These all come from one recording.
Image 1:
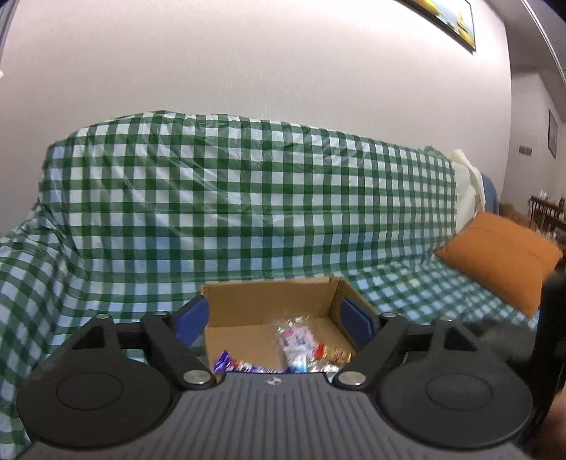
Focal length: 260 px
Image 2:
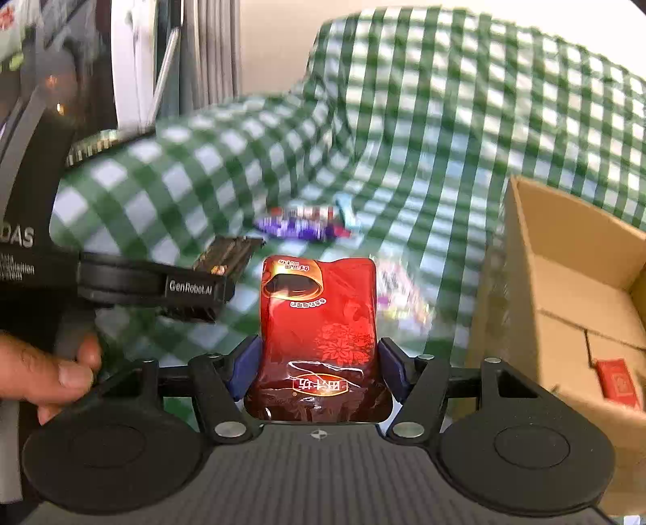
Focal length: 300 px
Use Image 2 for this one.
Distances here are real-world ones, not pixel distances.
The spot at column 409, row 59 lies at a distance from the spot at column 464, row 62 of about 119mm.
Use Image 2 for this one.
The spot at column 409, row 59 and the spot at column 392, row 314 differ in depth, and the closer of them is the spot at column 392, row 314.
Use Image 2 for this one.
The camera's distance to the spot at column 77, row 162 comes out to 231mm.
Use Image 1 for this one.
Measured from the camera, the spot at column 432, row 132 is 1006mm away.
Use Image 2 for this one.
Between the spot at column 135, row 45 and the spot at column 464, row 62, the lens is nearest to the spot at column 464, row 62.
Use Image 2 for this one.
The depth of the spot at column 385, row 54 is 519mm.
